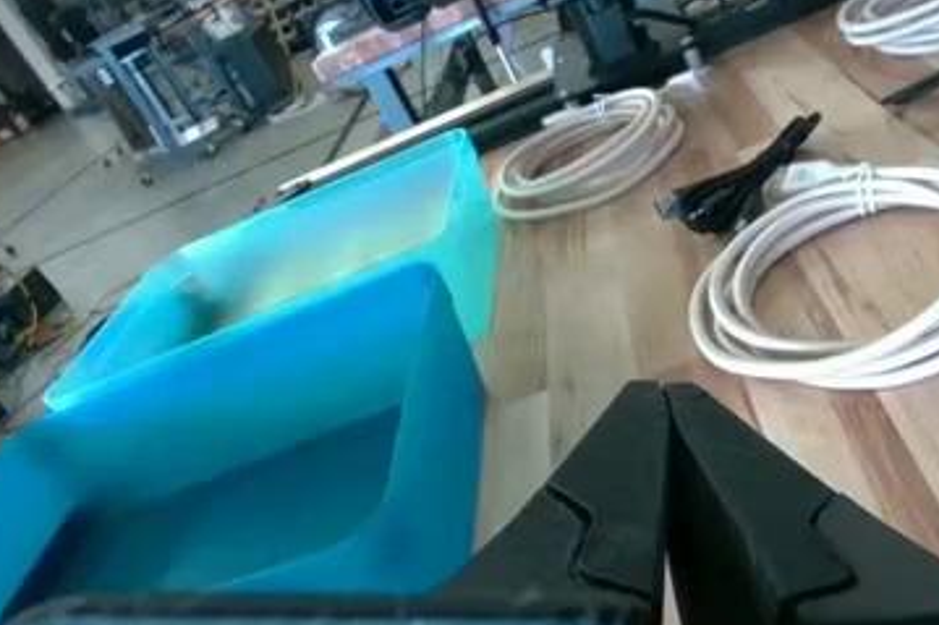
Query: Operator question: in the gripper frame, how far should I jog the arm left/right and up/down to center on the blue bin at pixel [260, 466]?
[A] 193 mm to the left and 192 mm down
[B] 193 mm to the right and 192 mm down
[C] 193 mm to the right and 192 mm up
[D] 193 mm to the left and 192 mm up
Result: [A]
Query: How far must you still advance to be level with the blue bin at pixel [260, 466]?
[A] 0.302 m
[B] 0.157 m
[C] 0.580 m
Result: [A]
